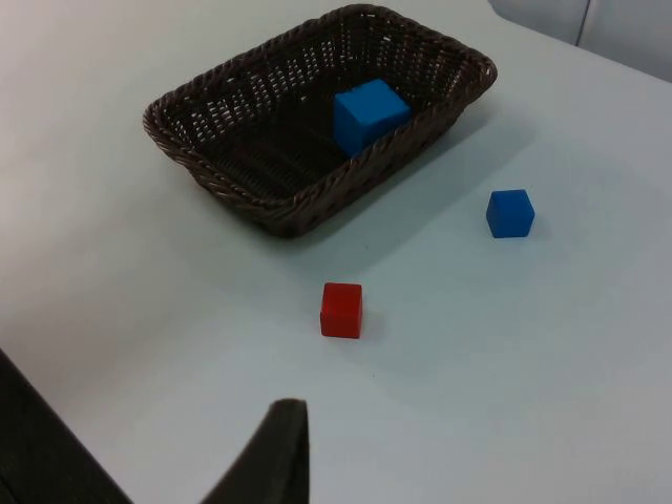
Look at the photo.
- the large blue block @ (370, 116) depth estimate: 56 centimetres.
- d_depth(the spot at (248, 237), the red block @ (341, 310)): 9 centimetres.
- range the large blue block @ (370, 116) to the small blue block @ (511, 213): 15 centimetres.
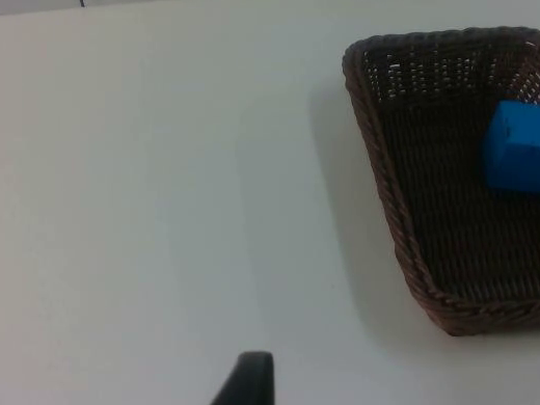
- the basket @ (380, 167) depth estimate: 46 centimetres.
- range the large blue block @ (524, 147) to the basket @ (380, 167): 12 centimetres.
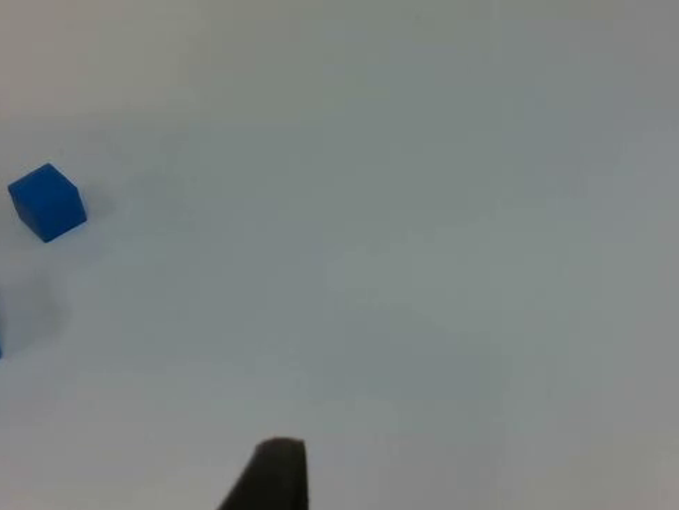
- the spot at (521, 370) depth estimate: 45 centimetres.
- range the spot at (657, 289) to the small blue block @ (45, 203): 36 centimetres.
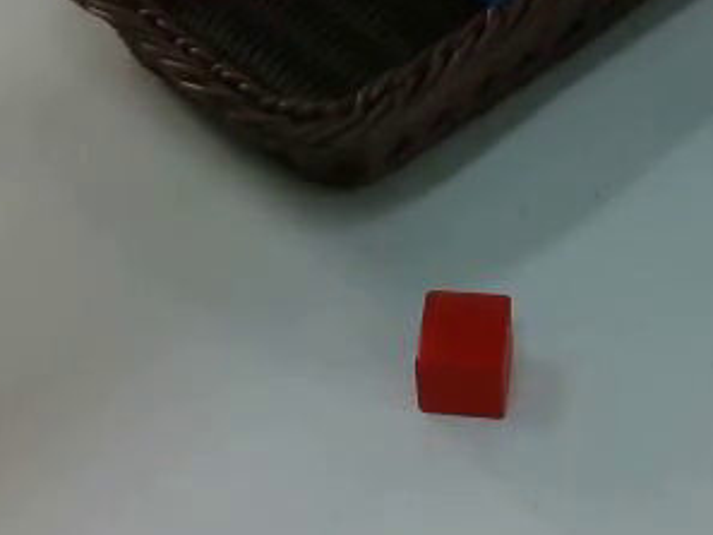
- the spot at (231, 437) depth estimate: 48 centimetres.
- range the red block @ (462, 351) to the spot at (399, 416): 4 centimetres.
